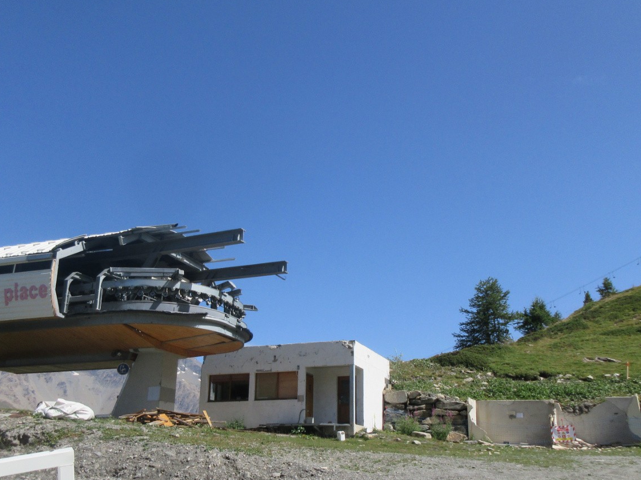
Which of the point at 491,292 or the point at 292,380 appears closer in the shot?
the point at 292,380

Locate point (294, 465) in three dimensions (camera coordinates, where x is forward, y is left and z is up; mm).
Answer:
(13275, 618, -5367)

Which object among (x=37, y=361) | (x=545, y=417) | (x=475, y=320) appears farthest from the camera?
(x=475, y=320)

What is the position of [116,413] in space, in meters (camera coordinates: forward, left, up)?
(24.42, 8.84, -7.53)

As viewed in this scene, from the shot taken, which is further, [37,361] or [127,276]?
[37,361]

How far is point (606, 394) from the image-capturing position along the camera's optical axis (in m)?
26.1

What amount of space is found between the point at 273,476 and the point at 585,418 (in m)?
16.7

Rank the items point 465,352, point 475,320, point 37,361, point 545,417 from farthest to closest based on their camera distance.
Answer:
point 475,320
point 465,352
point 37,361
point 545,417

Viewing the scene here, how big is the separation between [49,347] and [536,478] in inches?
892

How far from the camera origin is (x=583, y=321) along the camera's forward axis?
5261 centimetres

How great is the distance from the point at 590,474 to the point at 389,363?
69.5 feet

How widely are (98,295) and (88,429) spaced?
8105 mm

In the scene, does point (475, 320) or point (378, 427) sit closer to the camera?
point (378, 427)

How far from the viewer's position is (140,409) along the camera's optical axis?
80.3ft

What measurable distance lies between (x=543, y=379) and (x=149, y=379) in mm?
21380

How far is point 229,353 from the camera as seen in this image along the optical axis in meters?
27.7

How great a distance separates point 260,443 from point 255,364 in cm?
1001

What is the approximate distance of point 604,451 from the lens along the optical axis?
785 inches

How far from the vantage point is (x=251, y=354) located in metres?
27.0

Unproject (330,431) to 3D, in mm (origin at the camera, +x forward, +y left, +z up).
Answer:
(24021, -443, -8203)

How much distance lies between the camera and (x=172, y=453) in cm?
1344

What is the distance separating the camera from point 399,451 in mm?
17929

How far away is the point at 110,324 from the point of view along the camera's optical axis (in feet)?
75.8
